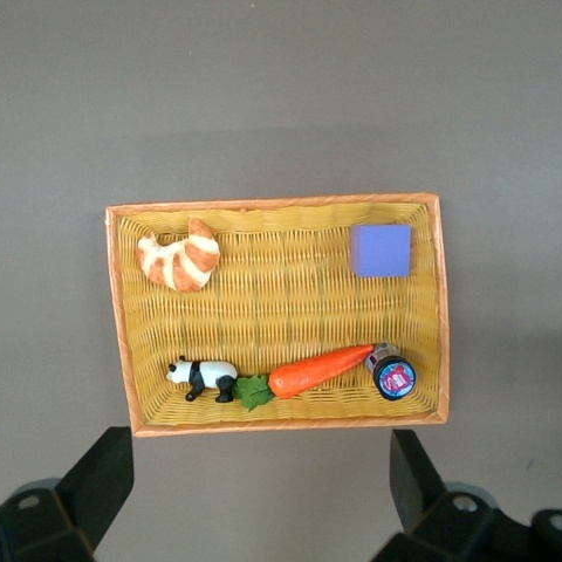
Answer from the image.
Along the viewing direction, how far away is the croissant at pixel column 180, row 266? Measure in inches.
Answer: It's roughly 21.7 inches from the lens.
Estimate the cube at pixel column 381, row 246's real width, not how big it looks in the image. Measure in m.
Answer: About 0.071 meters across.
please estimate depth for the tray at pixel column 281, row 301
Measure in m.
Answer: That's 0.604 meters.
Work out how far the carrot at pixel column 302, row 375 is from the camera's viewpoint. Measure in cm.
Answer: Close to 58.4 centimeters.
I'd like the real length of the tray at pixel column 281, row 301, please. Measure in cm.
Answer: close to 39.8 centimeters
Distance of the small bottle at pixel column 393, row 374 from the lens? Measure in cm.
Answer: 52.9 centimeters from the camera.
